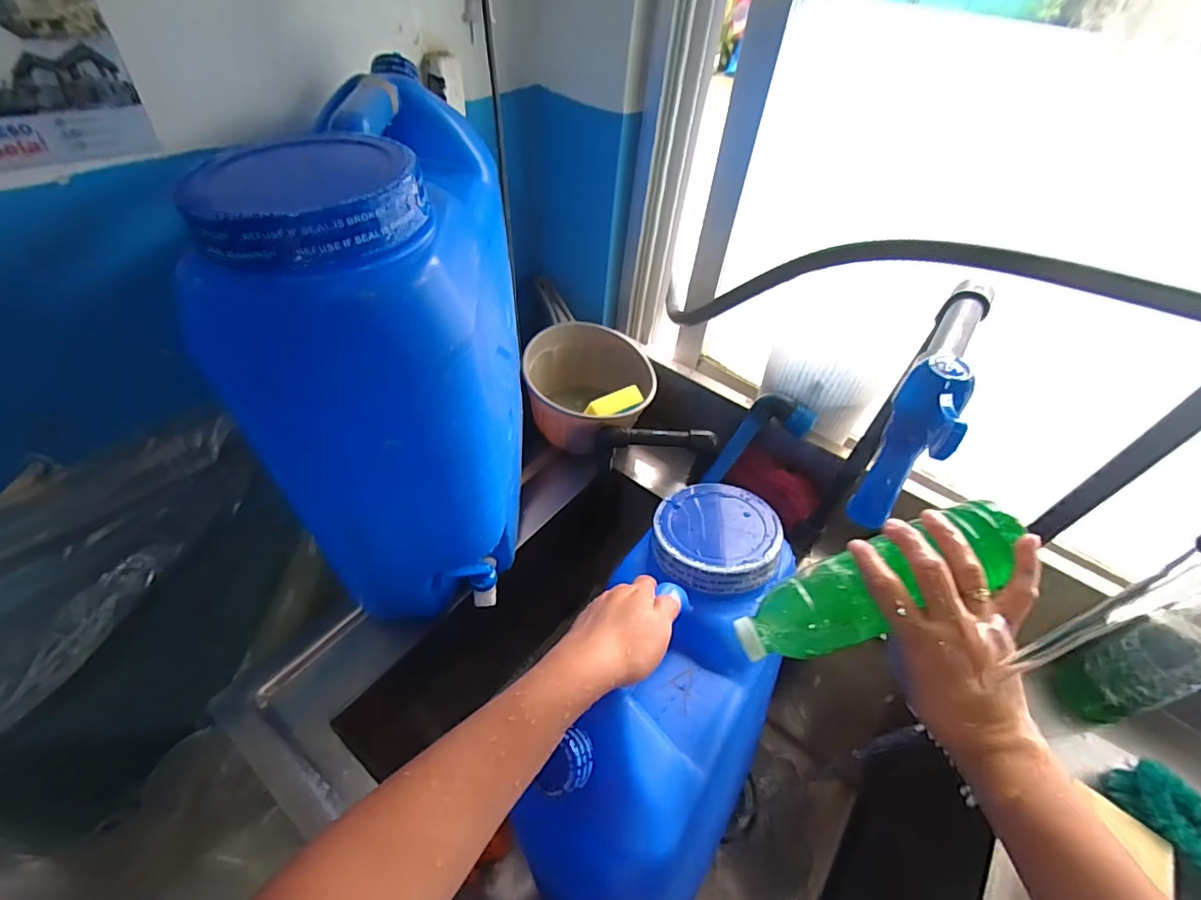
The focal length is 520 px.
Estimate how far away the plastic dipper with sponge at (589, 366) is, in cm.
73.6
